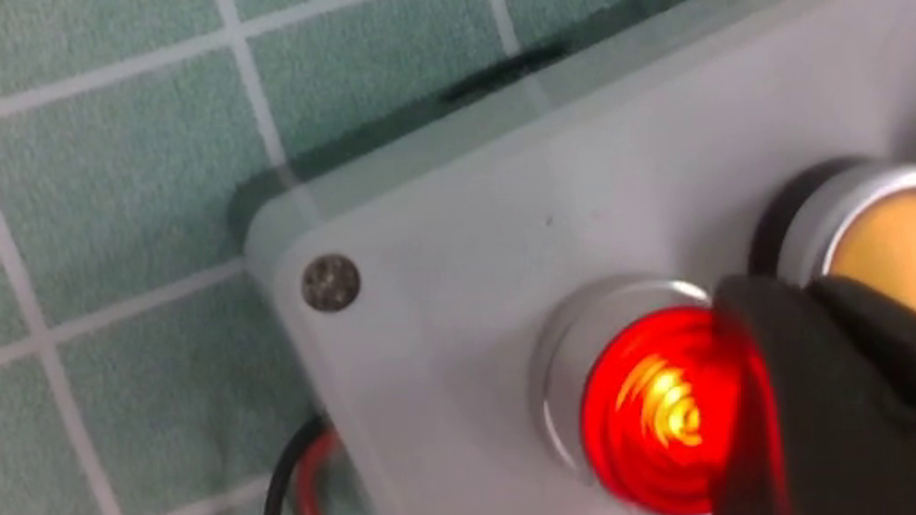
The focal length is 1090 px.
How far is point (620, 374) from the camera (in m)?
0.12
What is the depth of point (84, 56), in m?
0.17
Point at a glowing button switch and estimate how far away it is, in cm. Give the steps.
Location: (658, 411)
Opposite edges: (640, 506), (680, 308)
Size in pixels = sqrt((680 - 640)**2 + (506 - 308)**2) = 202 px
Actual size ~ 2.1 cm
Distance = focal length * actual size / size in pixels = 1090 * 2.1 / 202 = 11.3 cm
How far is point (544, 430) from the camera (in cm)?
12.8
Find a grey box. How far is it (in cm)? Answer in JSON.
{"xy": [524, 217], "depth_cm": 12.5}
